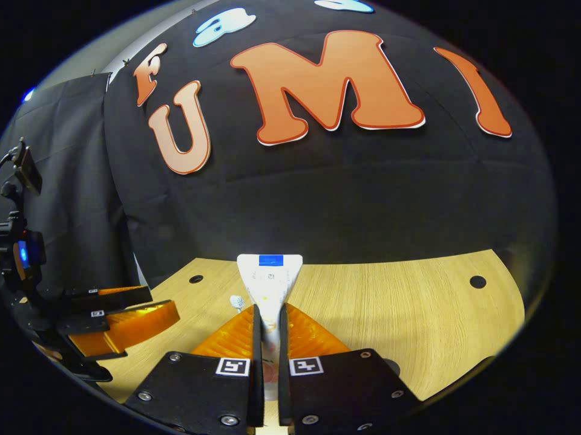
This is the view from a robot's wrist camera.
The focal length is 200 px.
From the viewpoint of this photo, the toothpaste at pixel (269, 284) is 0.136 m away.
Checking pixel (302, 184) against pixel (333, 127), the farther from the camera turns out to be pixel (302, 184).
From the lens, pixel (166, 105) is about 0.440 m away.
In terms of distance to the camera, between pixel (391, 154) and pixel (254, 362) the larger belongs to pixel (391, 154).
Depth-wise, of pixel (399, 121) and pixel (137, 116), the nearer is pixel (399, 121).
